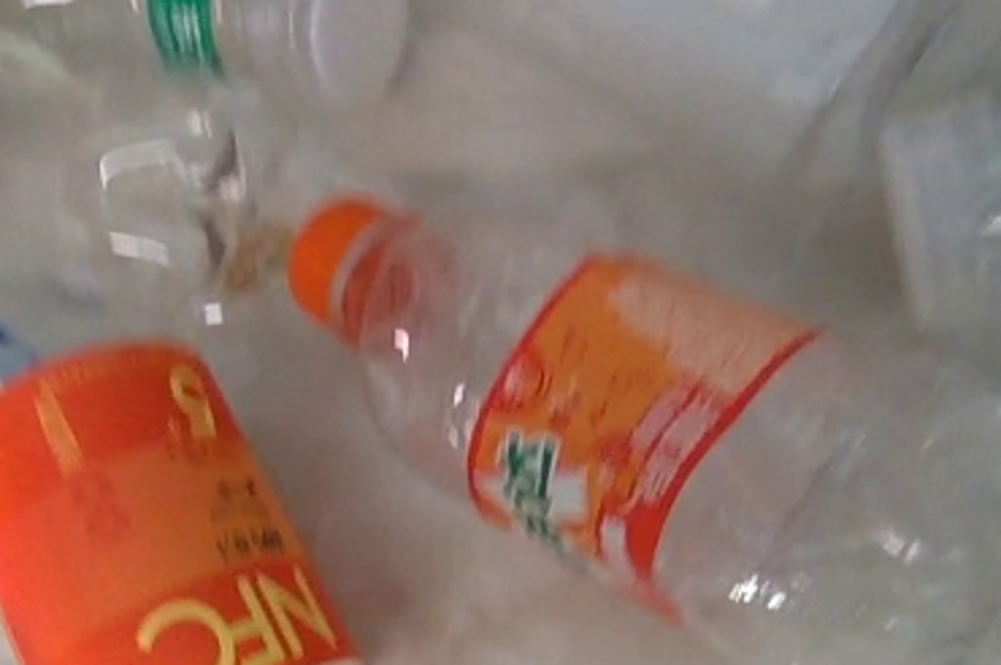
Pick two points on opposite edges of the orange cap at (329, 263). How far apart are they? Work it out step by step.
True size ≈ 2.7 cm
Endpoints: (309, 311), (358, 197)
Size in the image = √((358 - 309)² + (311 - 197)²) = 124 px
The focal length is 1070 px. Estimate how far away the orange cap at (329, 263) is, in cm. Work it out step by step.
Depth = focal length · true size / size in the image = 1070 · 2.7 / 124 = 23.3 cm
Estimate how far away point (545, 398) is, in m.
0.180
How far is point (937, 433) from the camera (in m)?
0.161
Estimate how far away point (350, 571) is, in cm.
23.9
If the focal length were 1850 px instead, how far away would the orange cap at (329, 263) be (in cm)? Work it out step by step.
Depth = focal length · true size / size in the image = 1850 · 2.7 / 124 = 40.3 cm
